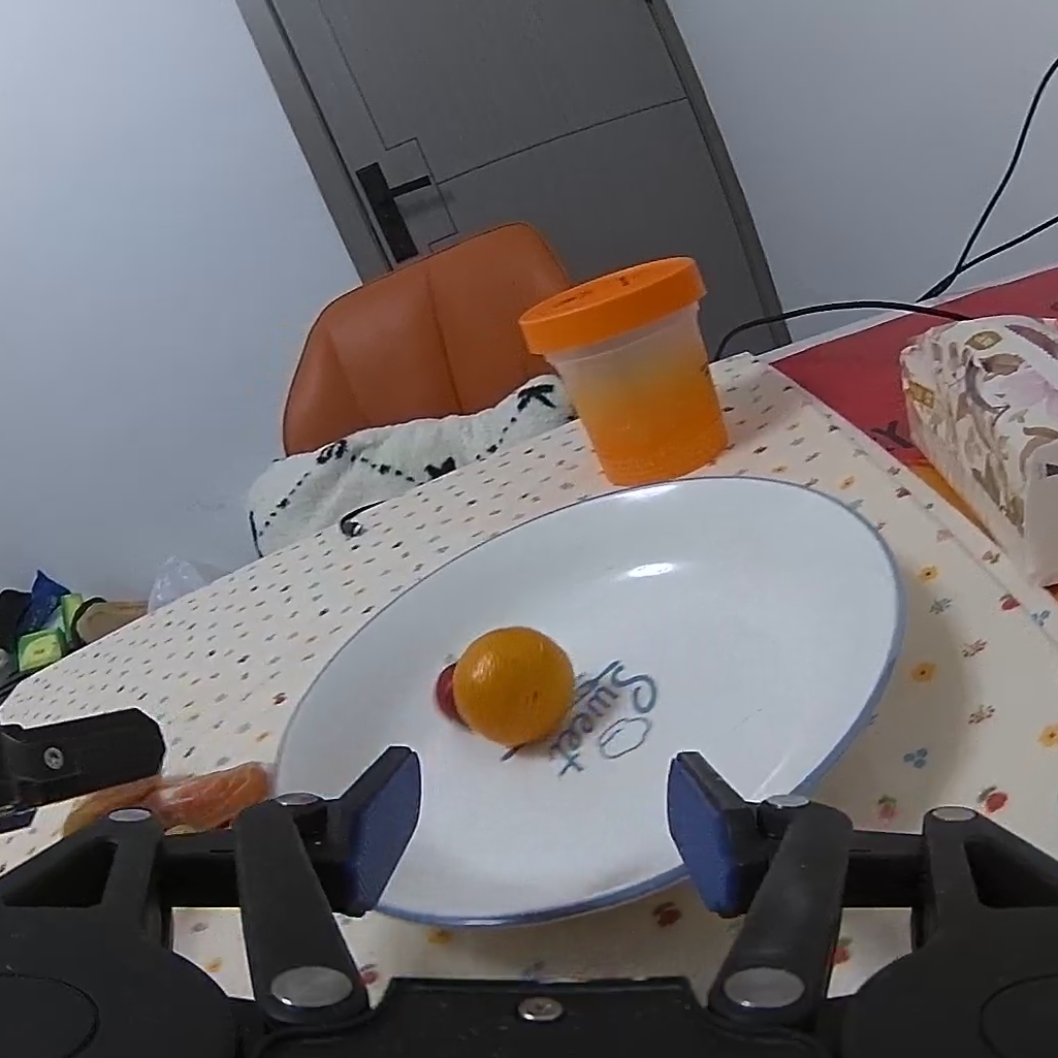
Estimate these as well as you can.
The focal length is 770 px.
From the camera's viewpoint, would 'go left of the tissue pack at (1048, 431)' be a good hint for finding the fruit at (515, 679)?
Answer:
Yes
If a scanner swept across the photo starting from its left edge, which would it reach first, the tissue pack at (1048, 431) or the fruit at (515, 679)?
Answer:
The fruit
